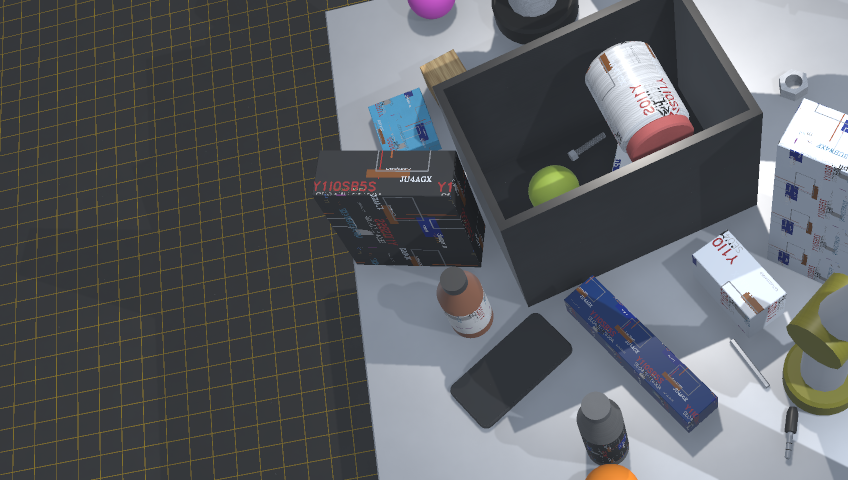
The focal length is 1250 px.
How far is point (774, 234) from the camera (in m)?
1.391
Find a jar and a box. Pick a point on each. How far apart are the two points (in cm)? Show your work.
Jar: at (637, 99), depth: about 133.2 cm
Box: at (641, 354), depth: about 140.6 cm
Difference across the image: about 28.0 cm
Depth difference = 140.6 - 133.2 = 7.4 cm
Straight-line distance = sqrt(difference across the image^2 + depth difference^2) = sqrt(28.0^2 + 7.4^2) = 29.0 cm
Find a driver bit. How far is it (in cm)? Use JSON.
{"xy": [749, 363], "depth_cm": 140.9}
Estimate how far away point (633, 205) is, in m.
1.370
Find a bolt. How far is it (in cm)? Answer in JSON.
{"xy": [586, 146], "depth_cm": 156.0}
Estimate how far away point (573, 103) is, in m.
1.519
